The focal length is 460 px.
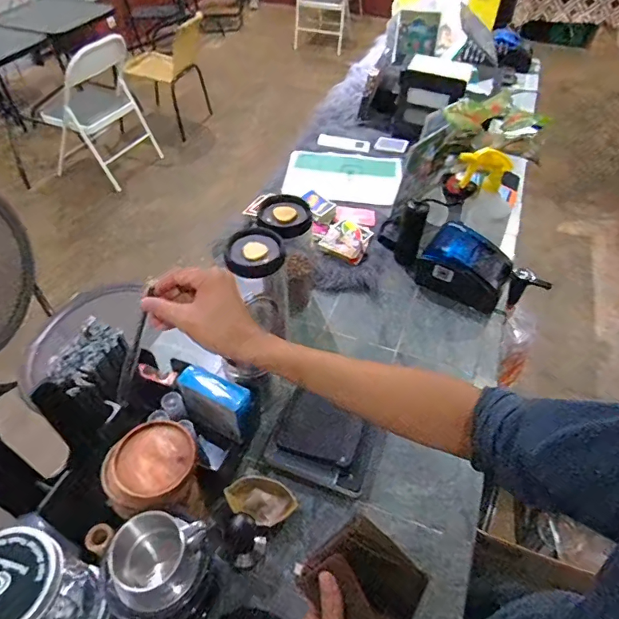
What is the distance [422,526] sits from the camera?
668 millimetres

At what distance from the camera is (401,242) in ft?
3.353

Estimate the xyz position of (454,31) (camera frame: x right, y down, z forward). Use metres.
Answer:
(0.524, -1.006, 1.654)

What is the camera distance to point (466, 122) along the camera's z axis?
96.3cm

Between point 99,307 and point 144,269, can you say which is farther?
point 144,269

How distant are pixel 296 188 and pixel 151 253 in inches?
43.40

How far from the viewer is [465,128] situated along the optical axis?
97.3 cm

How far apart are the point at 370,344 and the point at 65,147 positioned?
232.5 cm

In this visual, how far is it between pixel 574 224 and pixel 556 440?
7.729ft

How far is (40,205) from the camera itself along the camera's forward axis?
2.149 metres

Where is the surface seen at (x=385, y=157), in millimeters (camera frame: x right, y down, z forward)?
(214, -426, 1283)

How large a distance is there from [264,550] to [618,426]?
49.1cm

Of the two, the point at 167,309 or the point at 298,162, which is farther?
the point at 298,162

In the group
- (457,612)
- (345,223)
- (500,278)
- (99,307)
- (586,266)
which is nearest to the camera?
(457,612)

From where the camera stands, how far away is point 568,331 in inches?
78.01

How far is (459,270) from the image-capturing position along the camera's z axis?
0.920 metres

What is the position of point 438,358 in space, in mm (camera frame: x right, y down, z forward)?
(247, 94, 877)

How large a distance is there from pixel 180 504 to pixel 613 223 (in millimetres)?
2542

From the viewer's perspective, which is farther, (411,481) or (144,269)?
(144,269)

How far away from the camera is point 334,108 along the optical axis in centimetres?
139.1

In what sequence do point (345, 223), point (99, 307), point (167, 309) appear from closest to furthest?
1. point (167, 309)
2. point (345, 223)
3. point (99, 307)

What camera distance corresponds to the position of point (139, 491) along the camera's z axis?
524mm

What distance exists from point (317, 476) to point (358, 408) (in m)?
0.263
